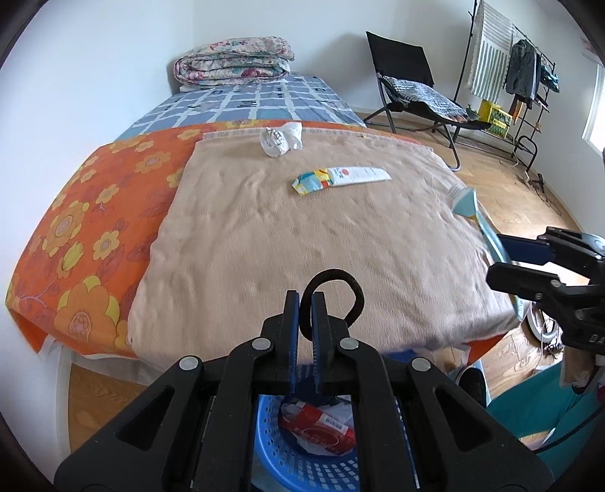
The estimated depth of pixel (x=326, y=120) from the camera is 724 millimeters.
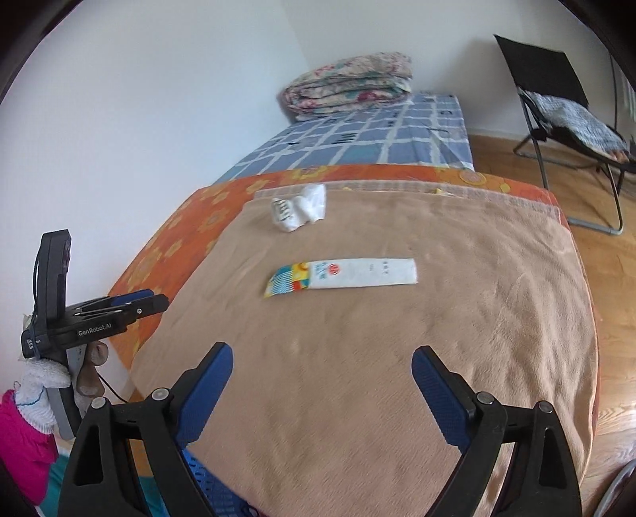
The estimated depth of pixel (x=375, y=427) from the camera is 191 millimeters.
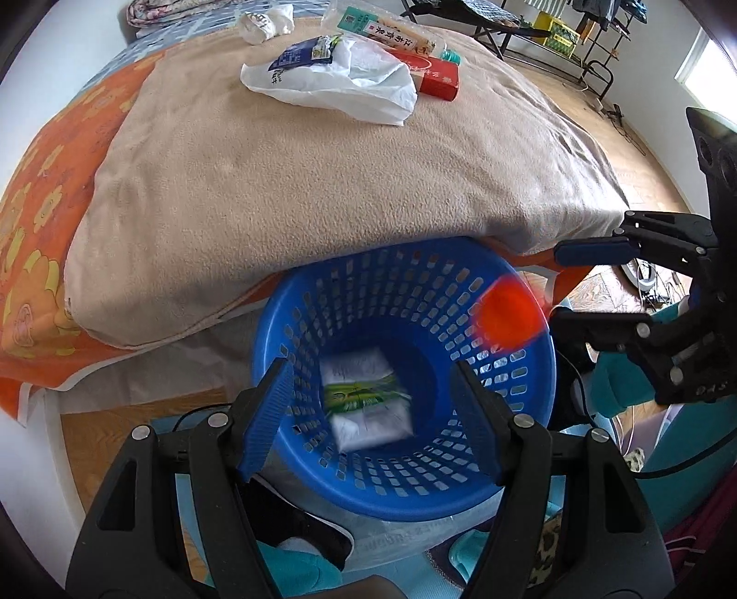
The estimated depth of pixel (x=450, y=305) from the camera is 338 millimeters.
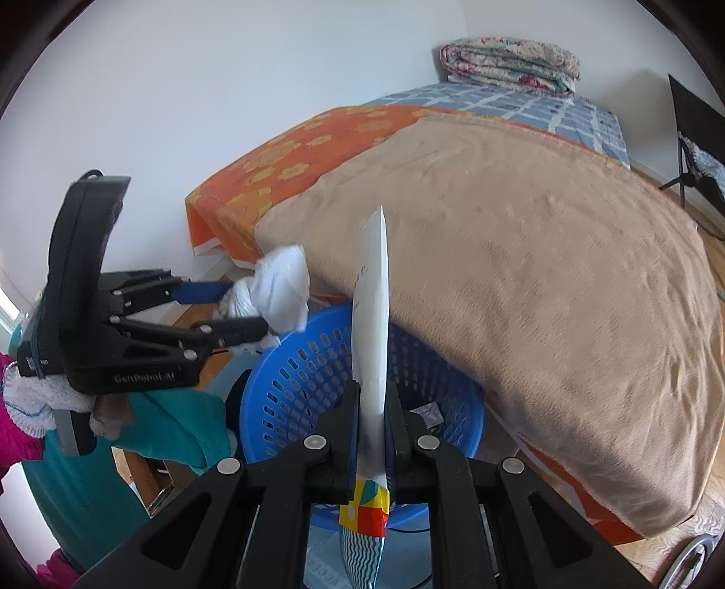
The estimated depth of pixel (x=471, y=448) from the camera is 211 millimeters.
